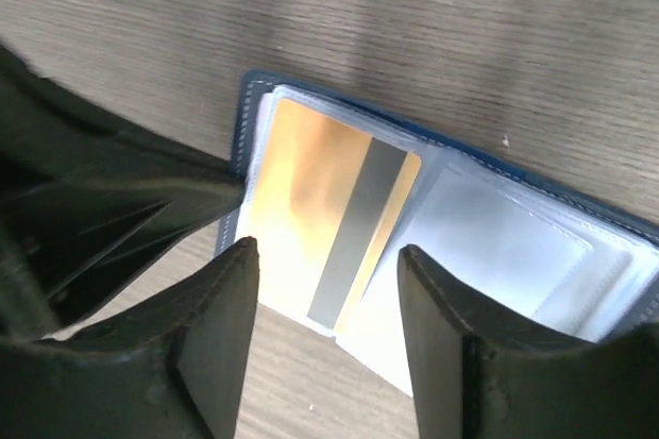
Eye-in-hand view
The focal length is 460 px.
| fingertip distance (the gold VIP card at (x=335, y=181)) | 3 cm. |
